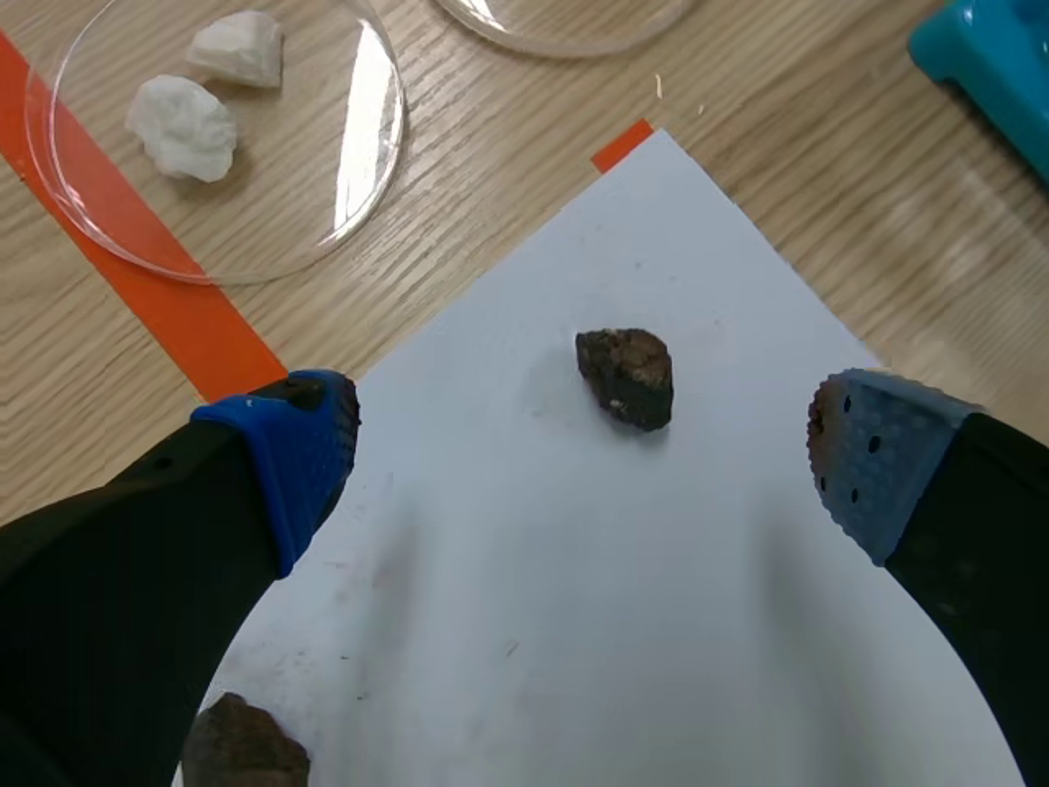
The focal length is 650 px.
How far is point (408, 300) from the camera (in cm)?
16.5
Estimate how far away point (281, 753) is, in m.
0.14
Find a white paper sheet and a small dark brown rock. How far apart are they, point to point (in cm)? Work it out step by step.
White paper sheet: pixel (541, 609), depth ≈ 15.7 cm
Small dark brown rock: pixel (623, 374), depth ≈ 14.5 cm
Gap across the image ≈ 5.9 cm
Depth gap = 15.7 - 14.5 = 1.2 cm
Total distance = sqrt(gap across the image^2 + depth gap^2) = sqrt(5.9^2 + 1.2^2) = 6.0 cm
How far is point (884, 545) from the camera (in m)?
0.10
